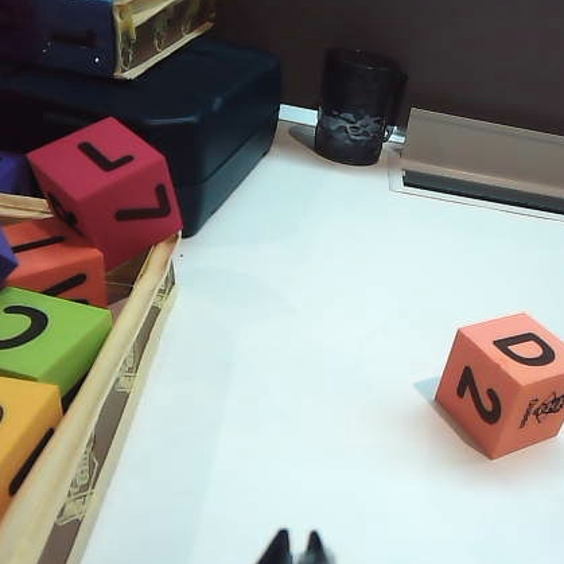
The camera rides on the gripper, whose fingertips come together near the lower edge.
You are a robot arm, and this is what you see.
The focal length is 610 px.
* **distance from fingertips to the red-orange block at 104,179 (m):** 0.262
